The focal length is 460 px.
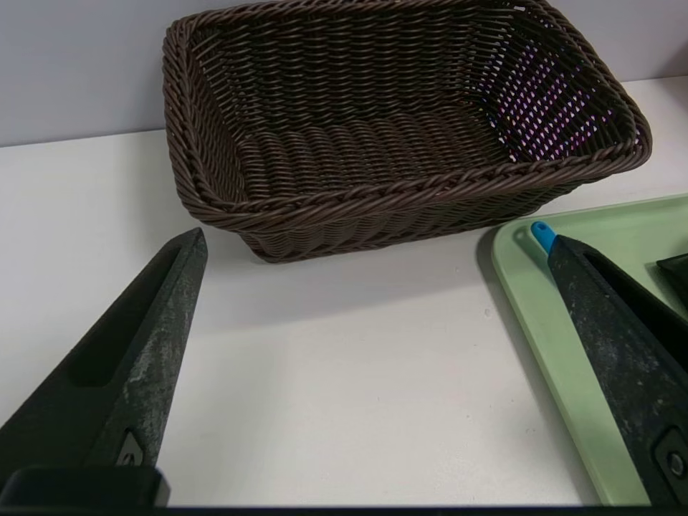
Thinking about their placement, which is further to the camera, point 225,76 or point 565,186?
point 225,76

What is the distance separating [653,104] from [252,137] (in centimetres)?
40.5

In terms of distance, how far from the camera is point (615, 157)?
282 millimetres

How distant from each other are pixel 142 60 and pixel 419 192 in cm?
26.1

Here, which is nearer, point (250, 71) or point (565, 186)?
point (565, 186)

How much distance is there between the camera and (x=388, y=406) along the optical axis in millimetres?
288

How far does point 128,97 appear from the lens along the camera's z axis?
391 millimetres

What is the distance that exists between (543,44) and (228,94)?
0.829ft

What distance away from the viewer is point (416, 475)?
0.873ft

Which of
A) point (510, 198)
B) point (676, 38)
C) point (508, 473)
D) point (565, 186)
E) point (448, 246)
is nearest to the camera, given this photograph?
point (508, 473)

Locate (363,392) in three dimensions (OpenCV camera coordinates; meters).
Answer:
(0.013, 0.085, 0.293)

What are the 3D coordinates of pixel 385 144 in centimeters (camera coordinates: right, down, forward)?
(3.6, -9.9, 40.6)

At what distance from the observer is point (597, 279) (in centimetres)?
10.2

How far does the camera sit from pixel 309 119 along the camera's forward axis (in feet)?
1.348

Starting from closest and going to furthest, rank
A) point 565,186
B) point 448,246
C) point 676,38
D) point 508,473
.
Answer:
point 508,473 → point 565,186 → point 448,246 → point 676,38

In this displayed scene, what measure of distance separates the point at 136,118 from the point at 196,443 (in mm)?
288

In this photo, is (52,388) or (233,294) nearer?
(52,388)

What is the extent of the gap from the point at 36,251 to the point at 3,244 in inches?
1.14

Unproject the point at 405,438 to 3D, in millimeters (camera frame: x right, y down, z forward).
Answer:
(37, 109, 278)

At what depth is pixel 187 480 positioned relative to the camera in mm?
260

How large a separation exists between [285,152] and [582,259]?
318mm

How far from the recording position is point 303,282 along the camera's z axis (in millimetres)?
337

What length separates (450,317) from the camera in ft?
1.065
